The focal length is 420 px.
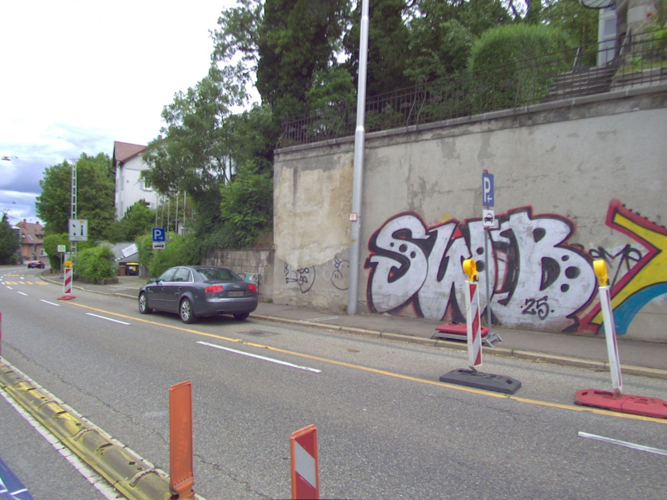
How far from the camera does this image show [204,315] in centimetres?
974

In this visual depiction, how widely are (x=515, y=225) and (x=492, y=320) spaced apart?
199 centimetres

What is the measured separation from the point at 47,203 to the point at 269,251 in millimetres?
43267

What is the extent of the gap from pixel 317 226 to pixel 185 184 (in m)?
6.60

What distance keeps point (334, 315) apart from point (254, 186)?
5.75m

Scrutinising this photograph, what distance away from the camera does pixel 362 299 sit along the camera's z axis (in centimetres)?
1094

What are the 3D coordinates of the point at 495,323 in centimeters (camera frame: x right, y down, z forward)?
(337, 149, 884)

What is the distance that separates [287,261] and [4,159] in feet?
88.6

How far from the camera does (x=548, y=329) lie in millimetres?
8205

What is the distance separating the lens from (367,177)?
10.8m

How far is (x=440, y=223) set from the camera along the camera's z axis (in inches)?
376

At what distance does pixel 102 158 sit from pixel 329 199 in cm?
8070

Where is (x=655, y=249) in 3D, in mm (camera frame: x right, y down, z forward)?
(5422, -12, 7257)

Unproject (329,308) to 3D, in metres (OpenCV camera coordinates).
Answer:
(-0.12, 1.59, 11.68)

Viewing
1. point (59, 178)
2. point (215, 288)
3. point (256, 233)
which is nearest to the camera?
point (215, 288)

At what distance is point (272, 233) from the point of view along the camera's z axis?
13.6 meters

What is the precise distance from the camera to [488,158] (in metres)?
8.88

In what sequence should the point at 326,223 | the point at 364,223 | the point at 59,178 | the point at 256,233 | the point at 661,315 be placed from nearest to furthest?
the point at 661,315, the point at 364,223, the point at 326,223, the point at 256,233, the point at 59,178

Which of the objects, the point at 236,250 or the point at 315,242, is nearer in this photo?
the point at 315,242

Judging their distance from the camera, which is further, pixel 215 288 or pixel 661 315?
pixel 215 288

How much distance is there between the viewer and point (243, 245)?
47.2 feet

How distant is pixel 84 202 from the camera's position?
4553 centimetres

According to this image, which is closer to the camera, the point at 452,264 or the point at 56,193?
the point at 452,264
